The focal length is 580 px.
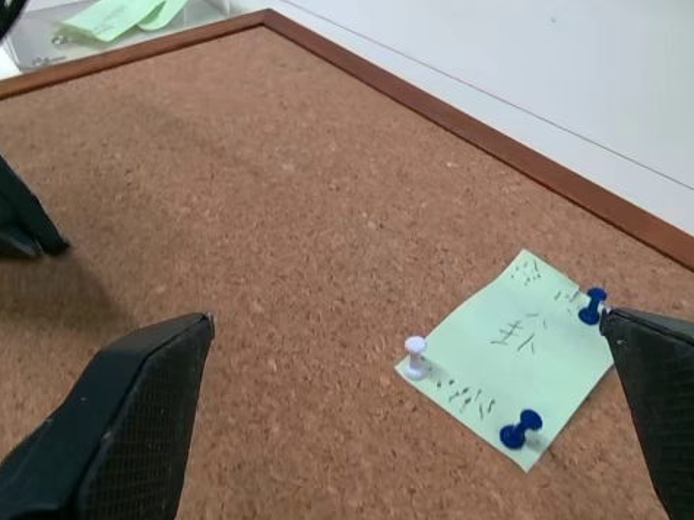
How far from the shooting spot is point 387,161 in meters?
0.27

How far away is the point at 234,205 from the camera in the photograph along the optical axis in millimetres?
240

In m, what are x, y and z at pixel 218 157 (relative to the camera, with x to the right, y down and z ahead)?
(-0.059, -0.047, 0.266)

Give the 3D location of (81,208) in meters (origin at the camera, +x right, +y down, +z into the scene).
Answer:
(-0.109, -0.021, 0.236)

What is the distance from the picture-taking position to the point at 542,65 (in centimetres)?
35.8

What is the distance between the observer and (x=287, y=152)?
0.27 m

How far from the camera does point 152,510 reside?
2.85 inches

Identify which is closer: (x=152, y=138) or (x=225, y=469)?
(x=225, y=469)

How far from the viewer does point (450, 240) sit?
22.8 centimetres

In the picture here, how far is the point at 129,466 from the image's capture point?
67mm

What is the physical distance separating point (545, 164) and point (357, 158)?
8.7 cm

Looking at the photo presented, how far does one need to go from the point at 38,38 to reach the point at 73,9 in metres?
0.04

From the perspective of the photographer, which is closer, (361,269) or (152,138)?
(361,269)

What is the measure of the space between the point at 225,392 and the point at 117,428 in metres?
0.11

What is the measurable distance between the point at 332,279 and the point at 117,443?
148 millimetres

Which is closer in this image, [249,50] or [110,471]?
[110,471]

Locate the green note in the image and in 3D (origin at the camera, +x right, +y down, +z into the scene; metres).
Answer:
(510, 358), at (0.052, 0.032, 0.183)

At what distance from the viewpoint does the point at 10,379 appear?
17.5 centimetres
